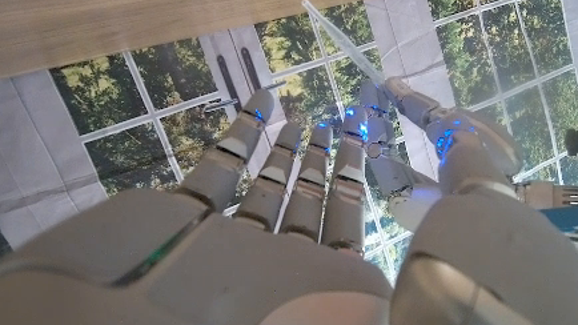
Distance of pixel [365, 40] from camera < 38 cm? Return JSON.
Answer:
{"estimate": false}
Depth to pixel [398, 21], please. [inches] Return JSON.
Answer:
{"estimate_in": 24.0}
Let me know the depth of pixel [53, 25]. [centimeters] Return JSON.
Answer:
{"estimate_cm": 41.7}
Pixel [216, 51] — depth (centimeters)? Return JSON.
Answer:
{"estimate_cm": 57.9}
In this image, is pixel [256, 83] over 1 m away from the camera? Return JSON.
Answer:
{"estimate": false}
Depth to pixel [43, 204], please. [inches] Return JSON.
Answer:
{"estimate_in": 22.8}
